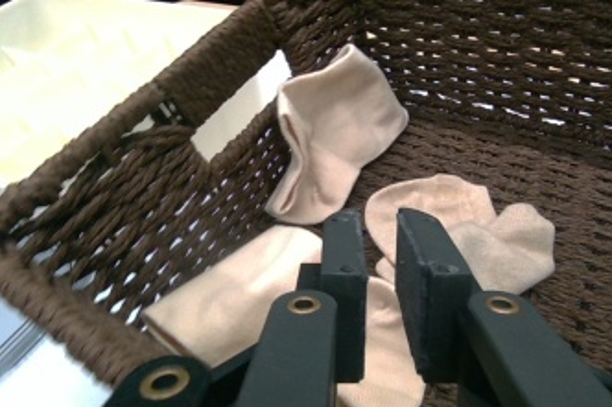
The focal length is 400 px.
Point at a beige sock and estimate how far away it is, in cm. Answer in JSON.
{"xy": [341, 115], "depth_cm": 25.3}
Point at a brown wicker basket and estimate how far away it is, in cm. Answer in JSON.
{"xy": [566, 96], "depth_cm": 25.2}
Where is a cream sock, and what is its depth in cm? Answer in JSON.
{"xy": [207, 319], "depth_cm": 18.2}
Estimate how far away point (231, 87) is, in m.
0.195
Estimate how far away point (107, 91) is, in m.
0.342
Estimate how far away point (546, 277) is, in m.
0.206
